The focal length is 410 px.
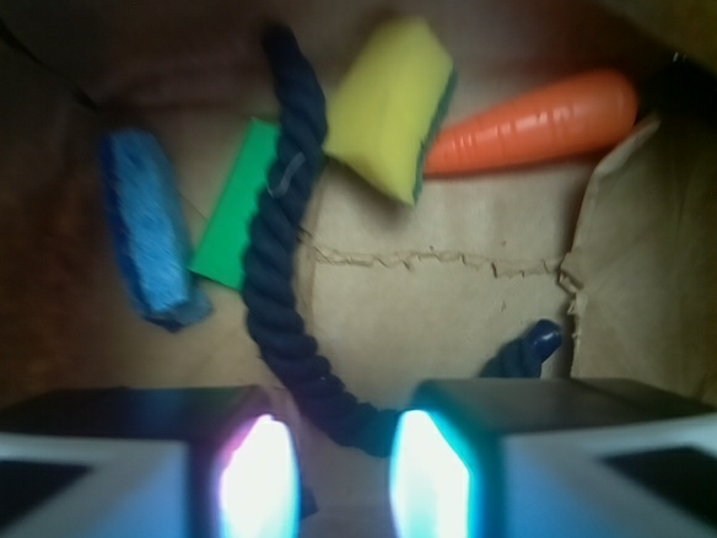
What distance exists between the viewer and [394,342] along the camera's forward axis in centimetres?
16.3

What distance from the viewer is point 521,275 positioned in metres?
0.168

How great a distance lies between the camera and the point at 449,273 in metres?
0.167

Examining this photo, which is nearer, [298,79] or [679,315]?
[298,79]

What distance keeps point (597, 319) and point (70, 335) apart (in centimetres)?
21.2

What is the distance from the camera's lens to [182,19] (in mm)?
128

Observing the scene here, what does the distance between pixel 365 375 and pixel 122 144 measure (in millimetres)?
126

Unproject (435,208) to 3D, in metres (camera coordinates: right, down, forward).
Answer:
(0.031, -0.025, 0.168)

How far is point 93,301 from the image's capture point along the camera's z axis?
0.508 ft

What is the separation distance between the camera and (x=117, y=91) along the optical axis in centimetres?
14.6

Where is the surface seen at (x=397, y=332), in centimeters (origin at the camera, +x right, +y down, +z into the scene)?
(1.6, 2.5, 16.4)

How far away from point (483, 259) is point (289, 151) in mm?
88

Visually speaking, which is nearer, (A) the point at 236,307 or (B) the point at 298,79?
(B) the point at 298,79

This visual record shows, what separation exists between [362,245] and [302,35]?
0.266 feet

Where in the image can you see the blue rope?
[286, 254]

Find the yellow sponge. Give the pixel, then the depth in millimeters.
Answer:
(388,108), 130 millimeters

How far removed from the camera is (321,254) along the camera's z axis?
0.163 meters

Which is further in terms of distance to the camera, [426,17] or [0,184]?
[426,17]

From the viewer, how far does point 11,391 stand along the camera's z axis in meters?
0.122
